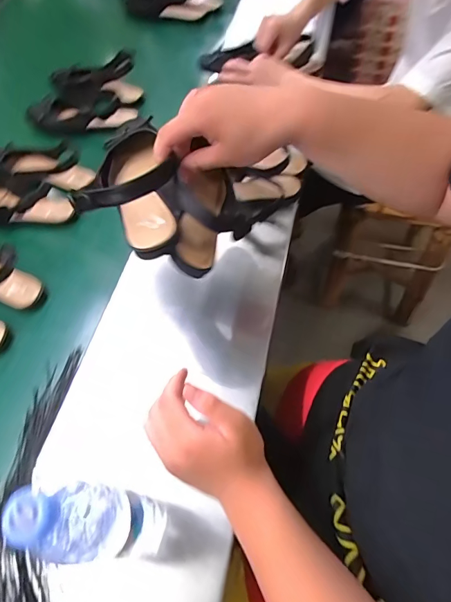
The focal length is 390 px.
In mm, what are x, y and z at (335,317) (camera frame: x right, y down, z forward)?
(414, 64, 1450)

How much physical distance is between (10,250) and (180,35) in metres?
0.98

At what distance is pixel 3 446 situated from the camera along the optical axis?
0.50m

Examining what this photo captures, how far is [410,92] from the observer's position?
60.5cm

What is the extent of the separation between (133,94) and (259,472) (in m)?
0.85

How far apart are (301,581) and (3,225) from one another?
2.344 ft

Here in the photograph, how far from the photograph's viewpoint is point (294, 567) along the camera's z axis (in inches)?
13.80

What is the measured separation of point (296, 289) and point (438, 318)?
20.82 inches

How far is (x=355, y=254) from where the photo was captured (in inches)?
45.15

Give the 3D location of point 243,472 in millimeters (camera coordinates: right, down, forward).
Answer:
(17, 163, 365)

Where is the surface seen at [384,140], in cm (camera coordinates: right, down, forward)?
(17.6, -17.6, 42.5)

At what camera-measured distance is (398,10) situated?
1.52 m

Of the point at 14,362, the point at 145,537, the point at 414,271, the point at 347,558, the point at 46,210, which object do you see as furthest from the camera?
the point at 414,271

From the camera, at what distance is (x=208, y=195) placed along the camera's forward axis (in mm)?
496

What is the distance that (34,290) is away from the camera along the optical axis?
0.62m

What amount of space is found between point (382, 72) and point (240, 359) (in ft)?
5.93

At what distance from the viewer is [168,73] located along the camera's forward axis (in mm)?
1351

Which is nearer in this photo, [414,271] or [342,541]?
[342,541]

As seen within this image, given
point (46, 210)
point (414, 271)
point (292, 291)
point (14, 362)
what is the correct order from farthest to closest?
1. point (292, 291)
2. point (414, 271)
3. point (46, 210)
4. point (14, 362)

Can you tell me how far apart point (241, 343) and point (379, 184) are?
1.219ft

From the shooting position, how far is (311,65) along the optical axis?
0.79m

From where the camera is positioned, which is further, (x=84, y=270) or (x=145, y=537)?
(x=84, y=270)

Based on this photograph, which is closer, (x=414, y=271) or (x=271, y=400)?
(x=271, y=400)
